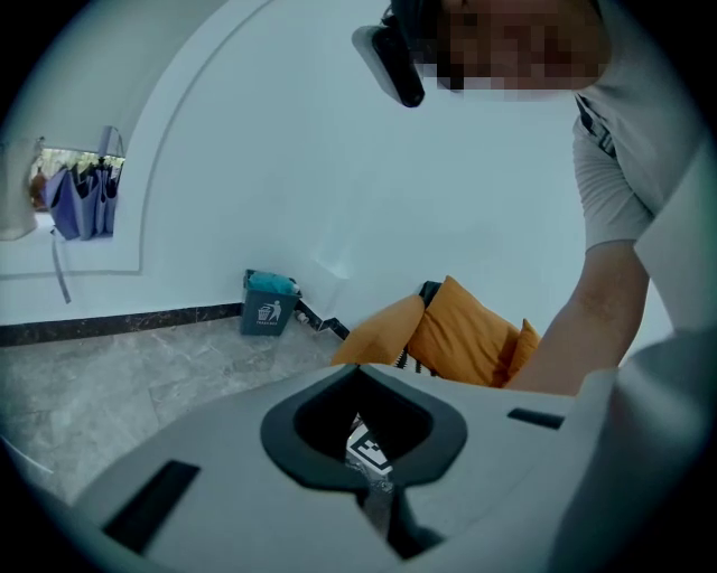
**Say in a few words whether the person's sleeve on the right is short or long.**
Short

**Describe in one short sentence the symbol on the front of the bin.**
It is a white symbol of a person dropping litter into a bin.

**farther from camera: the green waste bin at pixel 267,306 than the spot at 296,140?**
yes

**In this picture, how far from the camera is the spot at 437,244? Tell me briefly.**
From the viewpoint of this photo, the spot at 437,244 is 84.0 cm away.

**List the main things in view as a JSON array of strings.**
["trash bin", "orange cushions", "person", "purple-blue folded fabric item", "white wall", "grey tiled floor", "black-and-white marker", "grey and black device parts"]

